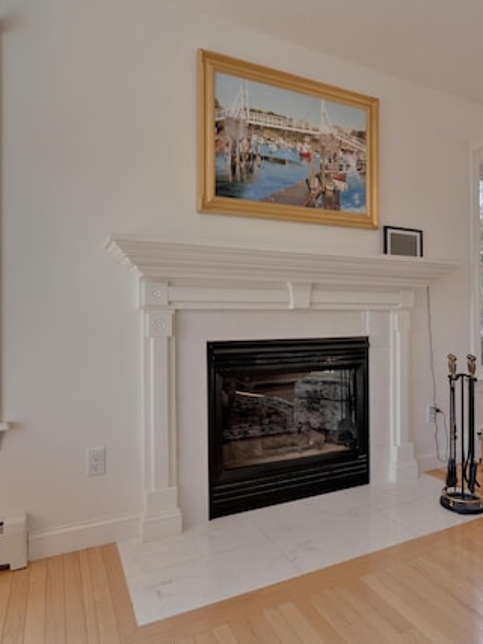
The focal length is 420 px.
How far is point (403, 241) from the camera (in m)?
2.633
